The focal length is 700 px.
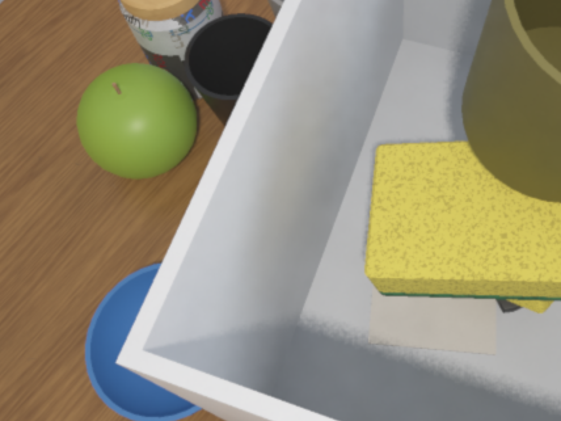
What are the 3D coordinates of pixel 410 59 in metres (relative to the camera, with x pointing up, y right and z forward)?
(0.111, 0.096, 0.501)

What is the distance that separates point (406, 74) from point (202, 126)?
15.3cm

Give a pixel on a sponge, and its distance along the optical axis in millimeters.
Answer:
[479, 232], 322 millimeters

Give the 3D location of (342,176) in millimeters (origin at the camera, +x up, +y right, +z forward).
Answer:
(22, 40, 442)

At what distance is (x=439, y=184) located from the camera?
33.9 cm

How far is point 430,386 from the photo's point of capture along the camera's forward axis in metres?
0.413

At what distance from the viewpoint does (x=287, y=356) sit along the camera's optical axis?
43.2 cm

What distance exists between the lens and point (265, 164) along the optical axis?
0.283 metres

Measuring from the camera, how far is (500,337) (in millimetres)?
417

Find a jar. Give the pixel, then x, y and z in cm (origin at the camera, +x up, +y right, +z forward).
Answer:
(165, 1), at (12.6, -6.9, 41.9)

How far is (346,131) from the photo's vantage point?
0.415 meters

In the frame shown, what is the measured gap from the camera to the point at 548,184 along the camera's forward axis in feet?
0.948

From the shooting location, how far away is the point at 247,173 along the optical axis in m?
0.265
